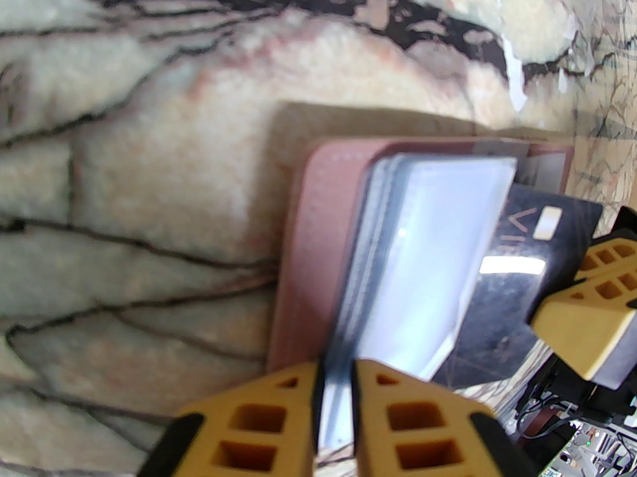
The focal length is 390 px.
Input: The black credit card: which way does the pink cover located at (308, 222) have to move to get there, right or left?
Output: right
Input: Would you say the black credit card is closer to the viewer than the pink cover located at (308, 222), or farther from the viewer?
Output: farther
